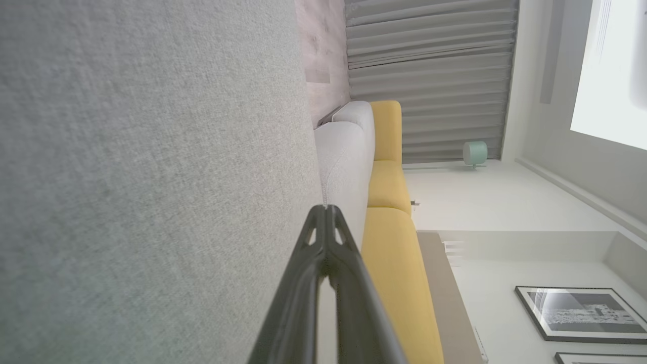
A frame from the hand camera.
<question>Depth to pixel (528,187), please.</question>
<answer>About 247 cm</answer>
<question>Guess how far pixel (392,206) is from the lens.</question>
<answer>About 178 cm</answer>
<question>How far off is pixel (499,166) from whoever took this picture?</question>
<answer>About 315 cm</answer>
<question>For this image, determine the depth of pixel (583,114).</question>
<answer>About 222 cm</answer>
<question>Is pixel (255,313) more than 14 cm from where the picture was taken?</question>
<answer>Yep</answer>
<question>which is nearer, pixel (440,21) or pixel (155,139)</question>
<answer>Pixel (155,139)</answer>
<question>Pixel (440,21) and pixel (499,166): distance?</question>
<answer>About 195 cm</answer>
